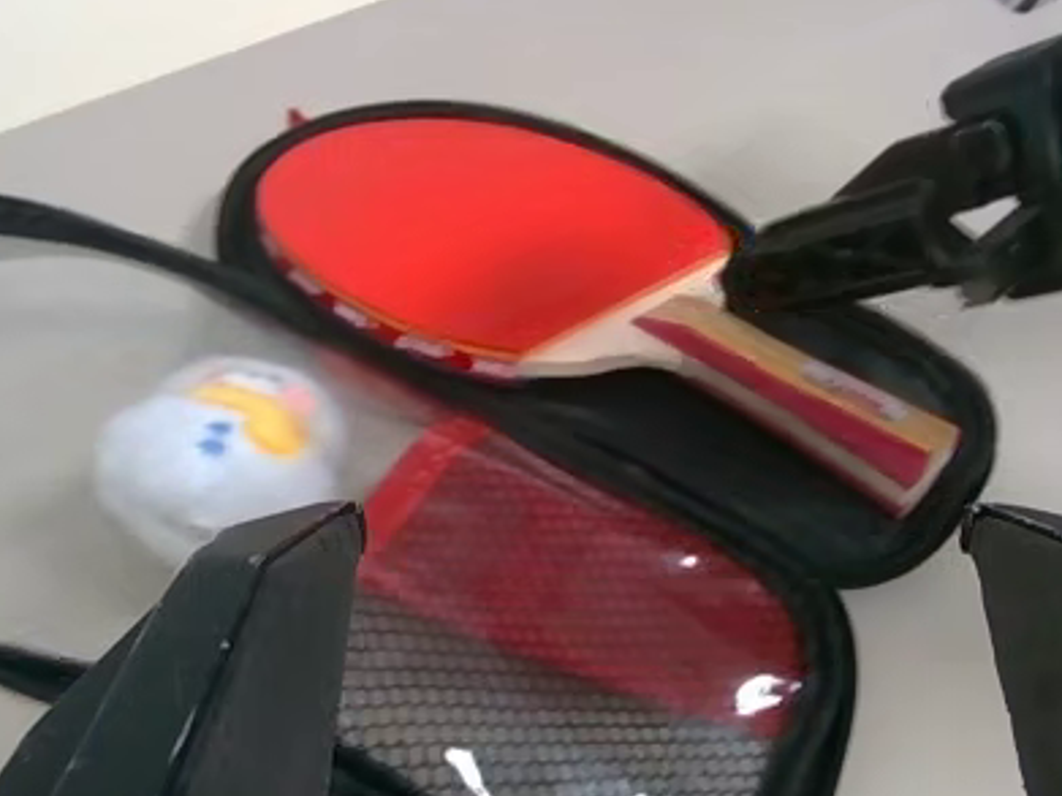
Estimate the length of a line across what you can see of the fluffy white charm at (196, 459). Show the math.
Physical size ≈ 6.0 cm
Edge pixels: (100, 501), (332, 402)
Size in pixels = √((332 - 100)² + (501 - 402)²) = 252 px
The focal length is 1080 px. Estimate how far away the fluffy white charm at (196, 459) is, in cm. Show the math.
Distance from the camera = focal length · physical size / size in pixels = 1080 · 6.0 / 252 = 25.7 cm
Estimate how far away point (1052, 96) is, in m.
0.249
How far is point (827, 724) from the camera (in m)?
0.238
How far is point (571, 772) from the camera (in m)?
0.220
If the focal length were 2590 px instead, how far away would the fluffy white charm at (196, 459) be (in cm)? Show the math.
Distance from the camera = focal length · physical size / size in pixels = 2590 · 6.0 / 252 = 61.7 cm
